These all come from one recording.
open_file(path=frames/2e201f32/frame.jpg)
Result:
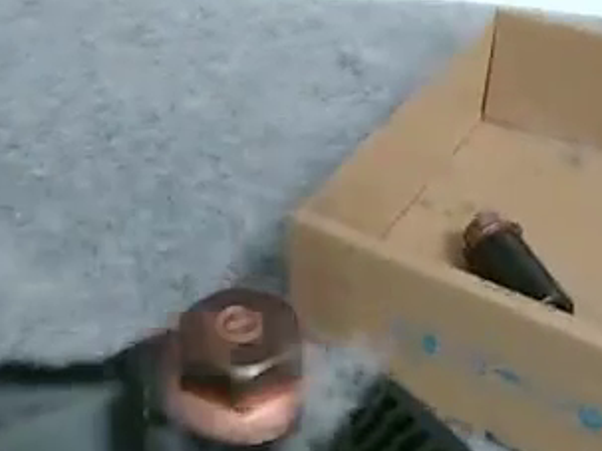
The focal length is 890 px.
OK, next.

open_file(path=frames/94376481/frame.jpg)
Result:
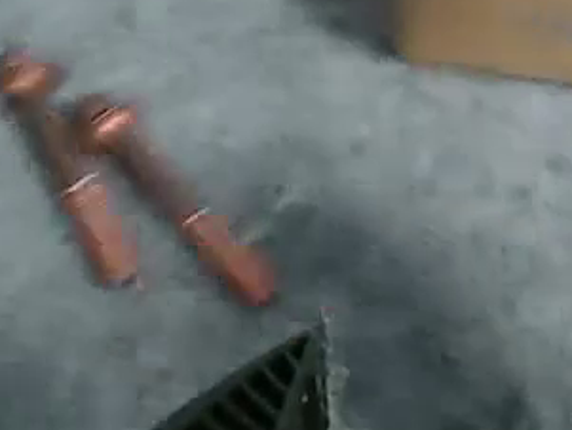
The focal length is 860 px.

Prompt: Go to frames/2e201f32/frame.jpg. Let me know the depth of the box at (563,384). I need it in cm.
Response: 22.0 cm

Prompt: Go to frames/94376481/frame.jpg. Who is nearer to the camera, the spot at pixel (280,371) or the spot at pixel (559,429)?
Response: the spot at pixel (280,371)

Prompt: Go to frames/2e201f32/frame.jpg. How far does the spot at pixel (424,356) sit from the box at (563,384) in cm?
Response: 3.8 cm

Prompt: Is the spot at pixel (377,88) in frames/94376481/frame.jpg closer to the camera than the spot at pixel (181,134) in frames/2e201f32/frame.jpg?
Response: yes

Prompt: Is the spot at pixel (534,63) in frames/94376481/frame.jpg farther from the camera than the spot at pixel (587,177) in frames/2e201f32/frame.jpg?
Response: no

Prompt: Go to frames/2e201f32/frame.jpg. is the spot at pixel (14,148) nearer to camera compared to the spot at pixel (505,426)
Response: no

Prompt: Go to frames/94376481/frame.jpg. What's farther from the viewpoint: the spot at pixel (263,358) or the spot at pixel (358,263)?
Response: the spot at pixel (358,263)

